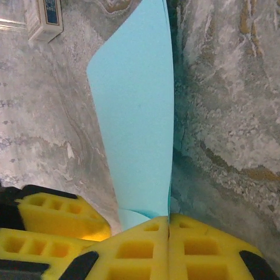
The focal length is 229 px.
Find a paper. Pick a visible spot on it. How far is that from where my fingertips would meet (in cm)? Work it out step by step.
Where the fingertips would meet: pixel (168, 226), depth ≈ 9.3 cm
Paper: pixel (136, 116), depth ≈ 12.8 cm
Forward = object depth − fingertip depth = 12.8 − 9.3 = 3.5 cm
Right of the fingertips ≈ -1.8 cm
Down from the fingertips ≈ -4.9 cm
Total distance = √(forward² + right² + down²) = √(3.5² + (-1.8)² + (-4.9)²) = 6.3 cm
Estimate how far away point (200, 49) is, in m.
0.088
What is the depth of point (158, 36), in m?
0.104
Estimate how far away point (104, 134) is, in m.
0.166
